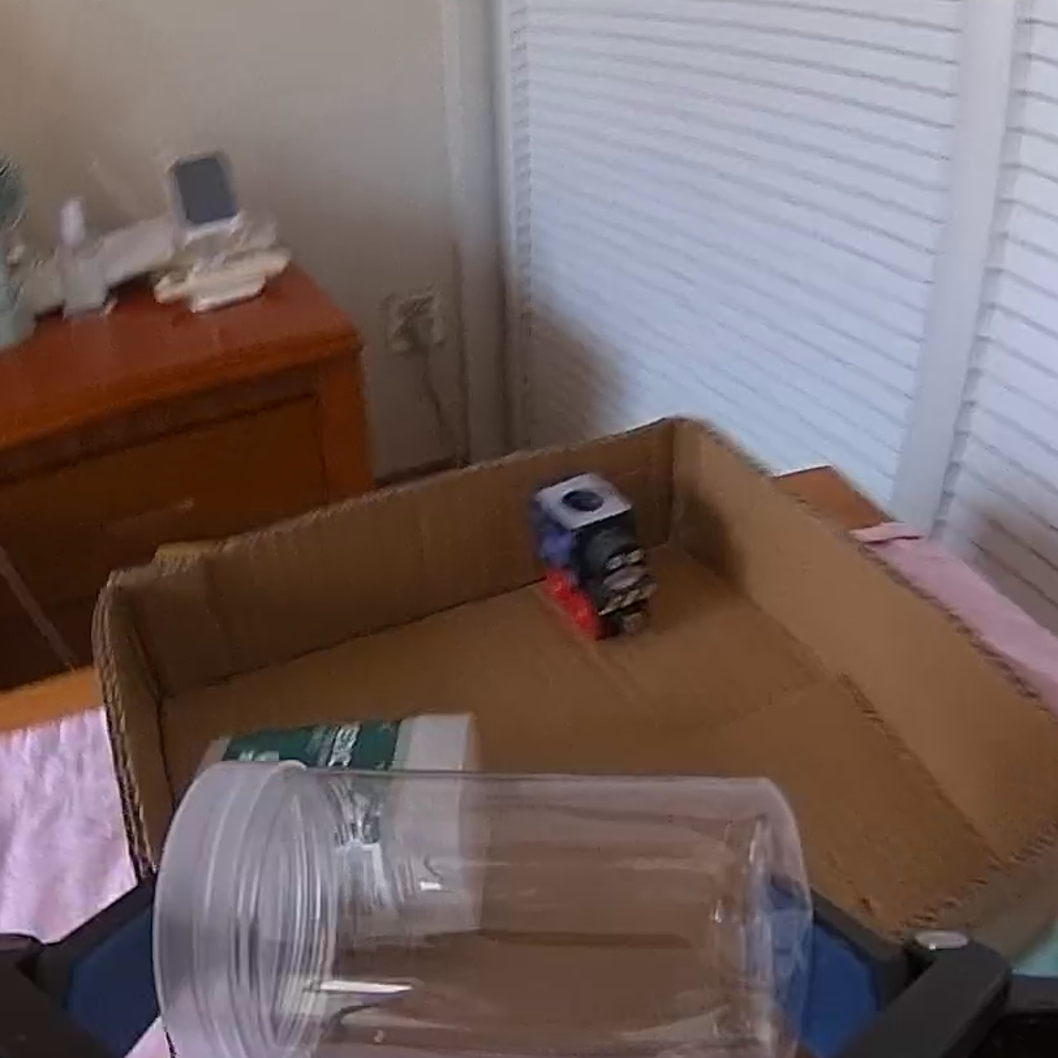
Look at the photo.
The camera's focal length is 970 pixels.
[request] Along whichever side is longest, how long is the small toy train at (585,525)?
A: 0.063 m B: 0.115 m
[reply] A
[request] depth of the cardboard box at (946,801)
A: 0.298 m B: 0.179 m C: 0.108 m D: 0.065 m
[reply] A
